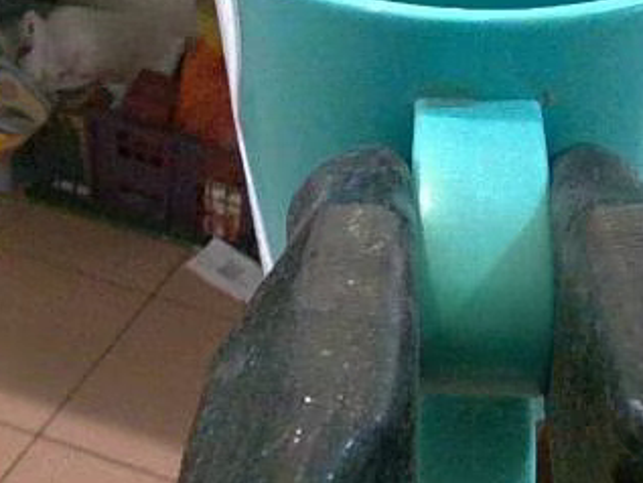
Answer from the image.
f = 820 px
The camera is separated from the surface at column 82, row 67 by 53 inches.
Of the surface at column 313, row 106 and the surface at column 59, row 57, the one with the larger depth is the surface at column 59, row 57.
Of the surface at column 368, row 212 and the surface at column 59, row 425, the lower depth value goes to the surface at column 368, row 212.
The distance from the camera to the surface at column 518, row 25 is 3 inches.
